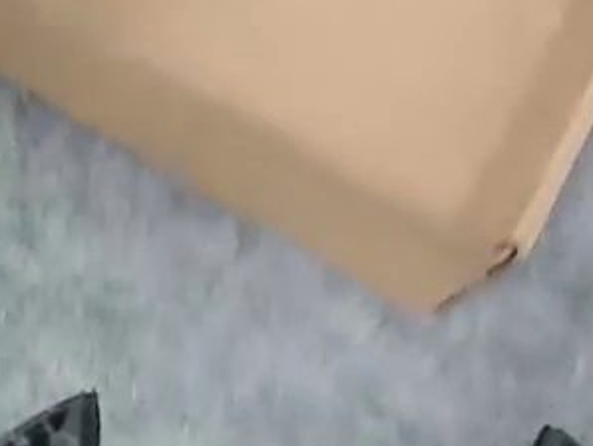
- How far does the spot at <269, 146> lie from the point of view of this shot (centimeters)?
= 20.0
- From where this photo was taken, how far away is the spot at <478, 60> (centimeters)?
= 26.6
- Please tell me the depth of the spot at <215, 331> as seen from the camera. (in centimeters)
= 22.7
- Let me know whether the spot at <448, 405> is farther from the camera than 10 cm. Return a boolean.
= true
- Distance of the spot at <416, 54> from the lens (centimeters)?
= 26.3
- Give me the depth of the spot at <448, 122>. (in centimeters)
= 25.7
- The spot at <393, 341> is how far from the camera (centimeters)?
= 23.5
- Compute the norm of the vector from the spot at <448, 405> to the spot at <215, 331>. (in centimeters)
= 6.2
